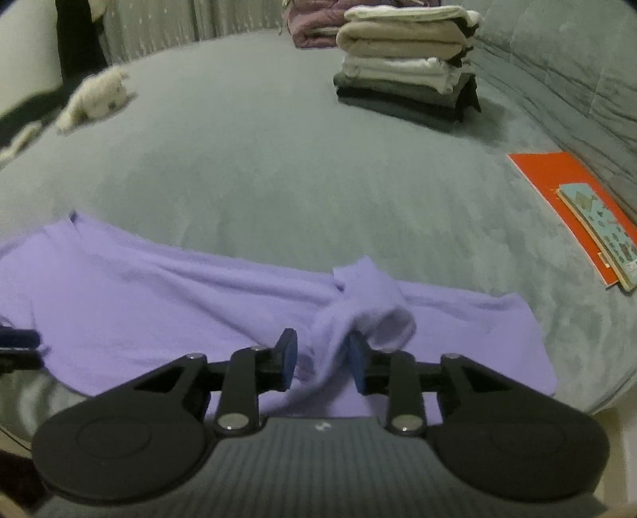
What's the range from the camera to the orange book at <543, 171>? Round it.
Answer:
31 centimetres.
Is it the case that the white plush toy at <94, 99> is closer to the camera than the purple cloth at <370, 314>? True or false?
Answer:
False.
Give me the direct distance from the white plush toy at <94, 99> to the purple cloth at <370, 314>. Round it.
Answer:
78 centimetres.
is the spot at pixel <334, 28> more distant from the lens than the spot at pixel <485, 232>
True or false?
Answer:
True.
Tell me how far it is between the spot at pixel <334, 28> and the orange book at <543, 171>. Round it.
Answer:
78 centimetres.
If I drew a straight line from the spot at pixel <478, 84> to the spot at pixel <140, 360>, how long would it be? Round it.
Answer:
75 centimetres.
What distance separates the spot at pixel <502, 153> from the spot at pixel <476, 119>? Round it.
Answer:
10 centimetres.
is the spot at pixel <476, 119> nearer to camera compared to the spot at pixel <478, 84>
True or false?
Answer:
True.
